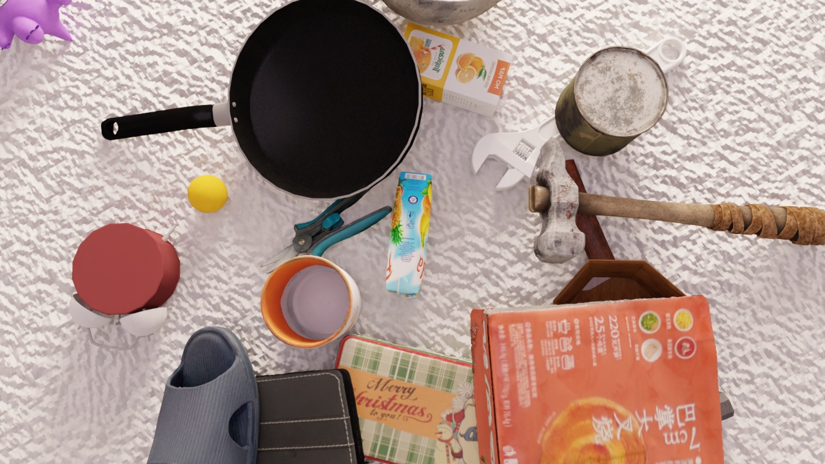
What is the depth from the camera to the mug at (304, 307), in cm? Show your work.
Opposite edges: (260, 302), (360, 302)
Actual size across the line of sight: about 9.7 cm
Size in the image = 360 - 260 = 100 px
Focal length: about 590 px
Depth = focal length * actual size / size in the image = 590 * 9.7 / 100 = 57.2 cm
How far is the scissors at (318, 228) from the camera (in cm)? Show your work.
Opposite edges: (268, 272), (385, 206)
Actual size across the line of sight: about 14.2 cm
Size in the image = sqrt((385 - 268)^2 + (272 - 206)^2) = 134 px
Depth = focal length * actual size / size in the image = 590 * 14.2 / 134 = 62.5 cm
